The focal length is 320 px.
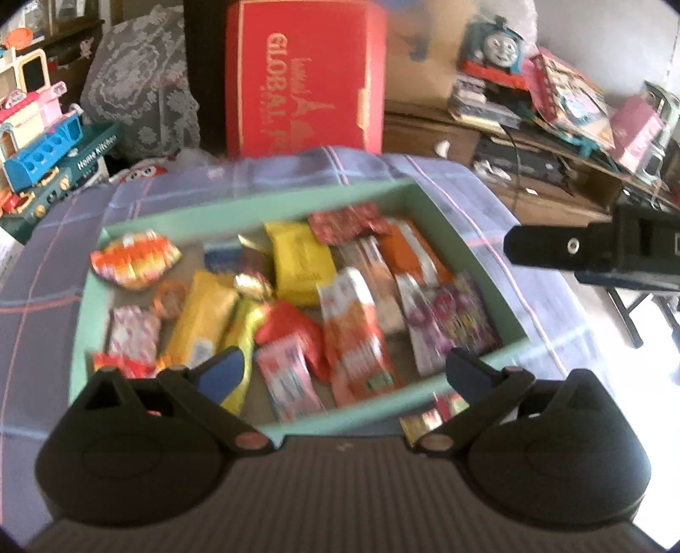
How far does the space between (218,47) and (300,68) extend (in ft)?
1.003

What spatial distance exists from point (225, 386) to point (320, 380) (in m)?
0.151

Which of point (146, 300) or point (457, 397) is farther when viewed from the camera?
point (146, 300)

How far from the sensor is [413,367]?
26.2 centimetres

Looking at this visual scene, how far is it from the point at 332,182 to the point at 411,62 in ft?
1.507

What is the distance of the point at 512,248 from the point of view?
148 mm

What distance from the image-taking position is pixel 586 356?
0.977 feet

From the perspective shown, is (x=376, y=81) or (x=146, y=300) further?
(x=376, y=81)

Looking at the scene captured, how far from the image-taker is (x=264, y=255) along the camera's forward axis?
322 millimetres

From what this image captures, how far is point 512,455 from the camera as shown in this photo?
0.050 metres

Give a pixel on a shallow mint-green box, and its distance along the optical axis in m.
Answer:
(255,208), 0.338 m

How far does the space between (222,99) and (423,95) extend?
0.547 meters

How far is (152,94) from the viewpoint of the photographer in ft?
2.409

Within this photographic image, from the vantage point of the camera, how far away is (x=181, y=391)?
7.6cm

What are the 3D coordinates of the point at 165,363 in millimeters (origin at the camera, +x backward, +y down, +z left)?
(-225, 75, 146)

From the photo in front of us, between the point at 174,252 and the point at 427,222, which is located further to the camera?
the point at 427,222

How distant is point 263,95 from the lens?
0.574 m

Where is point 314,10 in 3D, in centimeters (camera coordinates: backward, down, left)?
(-48.8, -54.3, 5.9)
